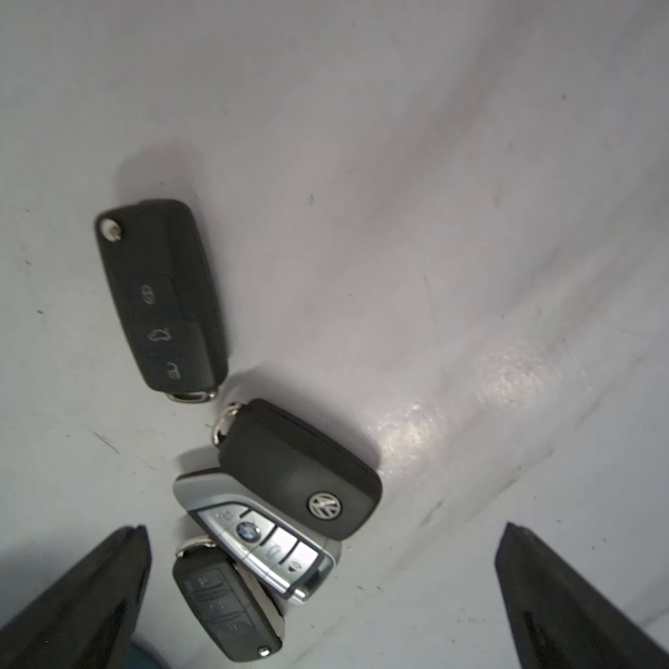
The side-to-side move that centers the gripper on the car key located at (145, 235) is 2.2 in to the left.
The gripper's remaining advance to be level with the car key located at (145, 235) is 2.1 in.
The TCP, moving up or down in the tool frame to center on the car key located at (145, 235), needs to go 2.4 in up.
